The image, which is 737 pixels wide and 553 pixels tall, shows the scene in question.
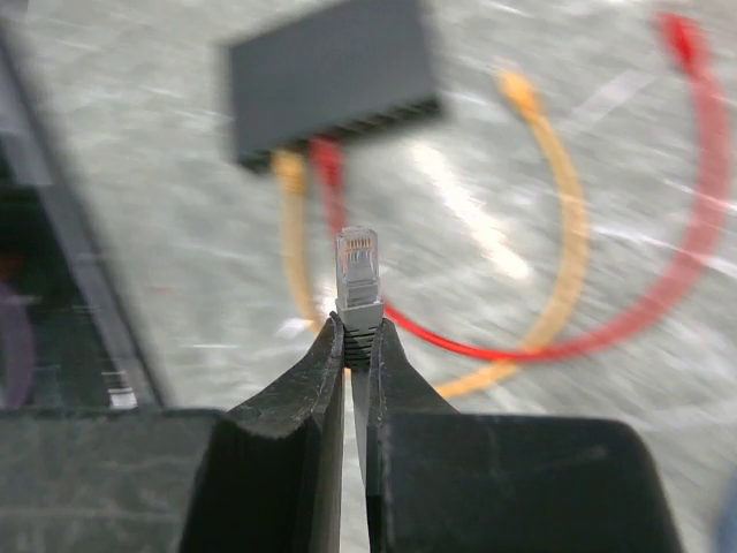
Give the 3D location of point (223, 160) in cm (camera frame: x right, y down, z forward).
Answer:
(-12.1, -8.9, 35.6)

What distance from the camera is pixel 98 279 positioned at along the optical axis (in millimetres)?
377

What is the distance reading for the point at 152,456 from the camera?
1.26 inches

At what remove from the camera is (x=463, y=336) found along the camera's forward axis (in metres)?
0.281

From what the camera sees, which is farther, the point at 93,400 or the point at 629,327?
the point at 93,400

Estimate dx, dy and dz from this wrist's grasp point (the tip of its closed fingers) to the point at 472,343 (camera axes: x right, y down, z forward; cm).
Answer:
(6.4, 2.4, 12.9)

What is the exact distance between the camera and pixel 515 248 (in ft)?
0.919

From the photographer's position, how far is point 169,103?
0.383 metres

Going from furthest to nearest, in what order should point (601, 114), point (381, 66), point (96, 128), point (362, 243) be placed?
1. point (96, 128)
2. point (381, 66)
3. point (601, 114)
4. point (362, 243)

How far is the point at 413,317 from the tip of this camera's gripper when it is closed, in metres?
0.146

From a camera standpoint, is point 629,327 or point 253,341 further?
point 253,341

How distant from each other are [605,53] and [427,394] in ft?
0.948

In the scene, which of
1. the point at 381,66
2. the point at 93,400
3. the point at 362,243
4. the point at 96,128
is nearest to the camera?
the point at 362,243

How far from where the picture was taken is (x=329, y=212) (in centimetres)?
32.1

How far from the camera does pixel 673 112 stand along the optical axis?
10.48 inches

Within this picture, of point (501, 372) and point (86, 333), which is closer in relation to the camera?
point (501, 372)

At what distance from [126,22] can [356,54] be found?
0.848 ft

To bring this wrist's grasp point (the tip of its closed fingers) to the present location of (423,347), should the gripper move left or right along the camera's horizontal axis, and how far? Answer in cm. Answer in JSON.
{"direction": "right", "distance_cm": 3.4}

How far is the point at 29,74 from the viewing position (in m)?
0.444

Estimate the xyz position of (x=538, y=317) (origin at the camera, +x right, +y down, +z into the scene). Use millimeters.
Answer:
(96, 26, 270)

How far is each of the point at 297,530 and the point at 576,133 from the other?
0.935 ft

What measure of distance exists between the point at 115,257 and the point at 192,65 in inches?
6.88

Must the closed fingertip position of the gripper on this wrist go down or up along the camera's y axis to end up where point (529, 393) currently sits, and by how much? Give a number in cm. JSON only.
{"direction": "down", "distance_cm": 5.1}

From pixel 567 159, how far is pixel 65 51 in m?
0.470

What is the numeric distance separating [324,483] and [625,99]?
298 mm

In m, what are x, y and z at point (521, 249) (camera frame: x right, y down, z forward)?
(0.089, -0.015, 0.279)

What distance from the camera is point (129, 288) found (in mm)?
363
